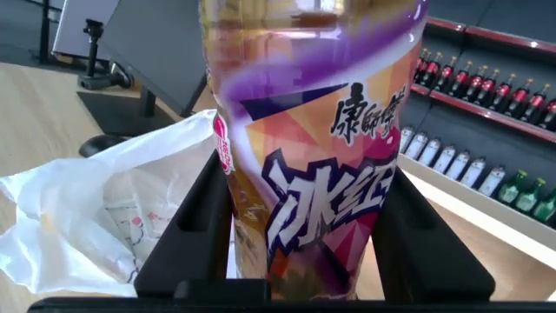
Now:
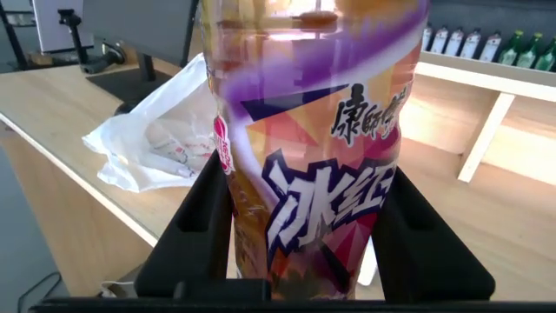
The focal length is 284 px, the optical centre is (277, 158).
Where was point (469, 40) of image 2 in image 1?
[474, 165]
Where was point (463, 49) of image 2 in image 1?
[467, 172]
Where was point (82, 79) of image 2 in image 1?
[73, 93]
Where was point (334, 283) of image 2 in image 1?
on the gripper
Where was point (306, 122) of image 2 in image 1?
moved
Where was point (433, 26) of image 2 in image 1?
[442, 141]
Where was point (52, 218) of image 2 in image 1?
out of view
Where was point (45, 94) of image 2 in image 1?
[18, 97]
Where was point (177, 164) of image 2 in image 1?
[122, 248]
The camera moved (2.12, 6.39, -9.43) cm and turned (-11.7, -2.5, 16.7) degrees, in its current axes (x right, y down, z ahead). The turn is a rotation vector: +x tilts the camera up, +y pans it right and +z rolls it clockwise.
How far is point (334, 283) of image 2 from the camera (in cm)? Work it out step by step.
In image 1: it moves with the camera, so can't triangulate
Estimated depth ≈ 9.5 cm
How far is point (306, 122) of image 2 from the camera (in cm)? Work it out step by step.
In image 1: it moved, so can't triangulate
Estimated depth ≈ 6.7 cm
